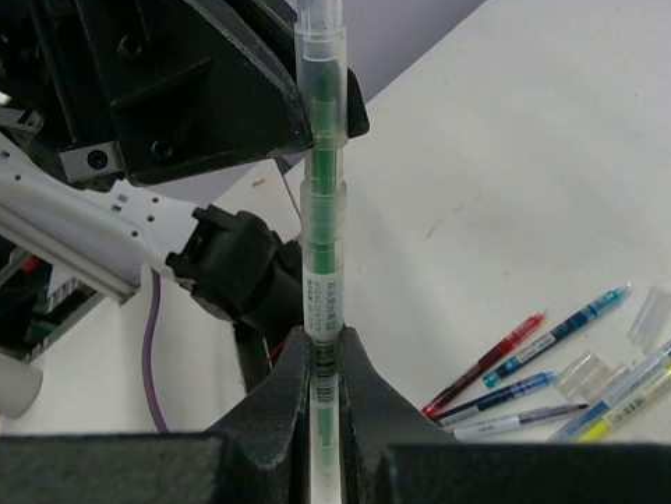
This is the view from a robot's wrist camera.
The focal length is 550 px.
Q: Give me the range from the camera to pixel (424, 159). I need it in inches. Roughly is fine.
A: 23 inches
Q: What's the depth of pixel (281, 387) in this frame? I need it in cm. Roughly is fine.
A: 10 centimetres
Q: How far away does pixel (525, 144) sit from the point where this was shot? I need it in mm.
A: 511 millimetres
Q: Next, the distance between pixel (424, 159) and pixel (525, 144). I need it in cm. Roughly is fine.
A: 11 centimetres
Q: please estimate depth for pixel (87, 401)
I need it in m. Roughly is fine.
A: 0.72 metres
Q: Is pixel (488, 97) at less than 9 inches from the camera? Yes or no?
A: No
